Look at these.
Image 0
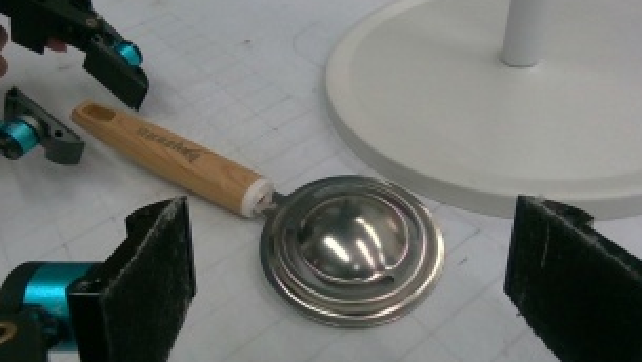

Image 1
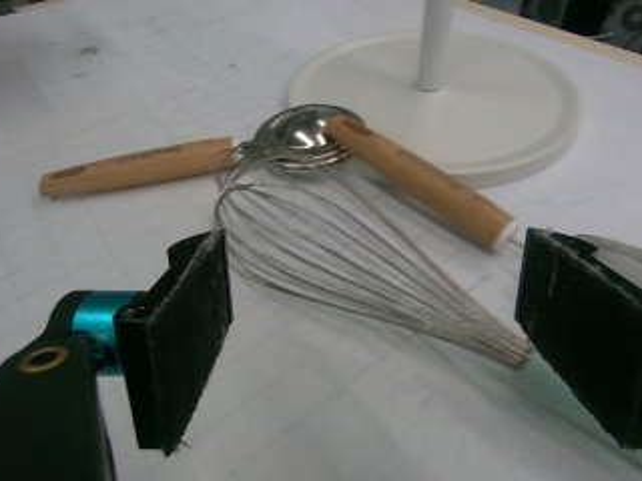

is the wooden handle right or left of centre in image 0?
left

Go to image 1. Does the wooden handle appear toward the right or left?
left

